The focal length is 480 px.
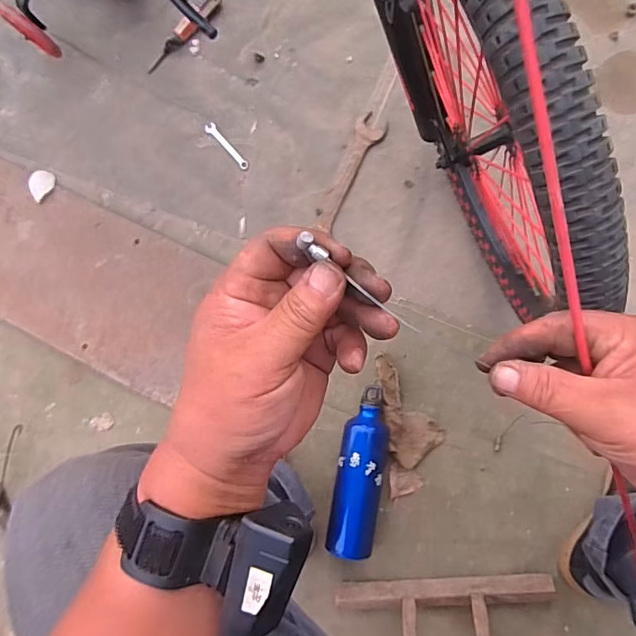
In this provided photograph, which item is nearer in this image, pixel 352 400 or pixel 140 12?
pixel 352 400

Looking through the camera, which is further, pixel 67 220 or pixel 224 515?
pixel 67 220

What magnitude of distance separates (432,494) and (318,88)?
710 mm

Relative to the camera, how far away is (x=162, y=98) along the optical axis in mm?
901

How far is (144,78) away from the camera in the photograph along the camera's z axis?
35.92 inches

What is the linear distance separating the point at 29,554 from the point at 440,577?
579 millimetres

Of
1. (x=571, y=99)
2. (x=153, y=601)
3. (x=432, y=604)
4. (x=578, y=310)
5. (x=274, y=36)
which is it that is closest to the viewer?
(x=578, y=310)

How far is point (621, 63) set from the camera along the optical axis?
72.0 cm

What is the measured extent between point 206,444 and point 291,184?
2.191 ft

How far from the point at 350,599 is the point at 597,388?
62.0 centimetres

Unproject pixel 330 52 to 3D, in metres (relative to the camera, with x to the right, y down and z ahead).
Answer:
(0.026, -0.473, 0.863)

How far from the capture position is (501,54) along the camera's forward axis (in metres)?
0.28

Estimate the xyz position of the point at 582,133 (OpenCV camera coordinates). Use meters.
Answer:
(0.163, -0.114, 0.280)

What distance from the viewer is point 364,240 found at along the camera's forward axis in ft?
2.58

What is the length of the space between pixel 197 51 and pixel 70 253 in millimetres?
426

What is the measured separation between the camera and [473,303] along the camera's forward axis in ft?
2.44

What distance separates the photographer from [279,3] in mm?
881

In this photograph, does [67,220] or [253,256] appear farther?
[67,220]

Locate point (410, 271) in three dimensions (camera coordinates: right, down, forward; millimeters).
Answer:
(154, -74, 762)

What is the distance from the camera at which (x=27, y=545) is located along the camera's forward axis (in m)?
0.33

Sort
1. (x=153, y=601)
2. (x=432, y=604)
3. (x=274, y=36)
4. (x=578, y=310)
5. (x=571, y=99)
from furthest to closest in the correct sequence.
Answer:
(x=274, y=36) → (x=432, y=604) → (x=571, y=99) → (x=153, y=601) → (x=578, y=310)

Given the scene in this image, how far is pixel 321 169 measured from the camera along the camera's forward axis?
0.83 meters

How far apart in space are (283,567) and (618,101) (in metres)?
0.82
